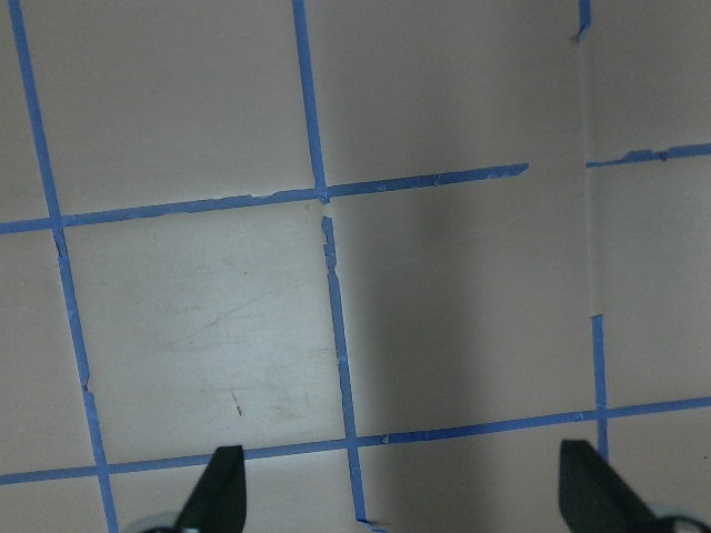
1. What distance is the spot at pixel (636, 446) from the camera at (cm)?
50.0
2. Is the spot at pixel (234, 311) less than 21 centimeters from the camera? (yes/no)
no
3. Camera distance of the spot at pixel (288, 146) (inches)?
18.0
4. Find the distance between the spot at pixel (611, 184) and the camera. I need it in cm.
46.6
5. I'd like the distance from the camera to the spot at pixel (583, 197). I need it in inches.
18.4
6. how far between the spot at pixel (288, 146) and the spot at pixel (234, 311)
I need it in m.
0.159
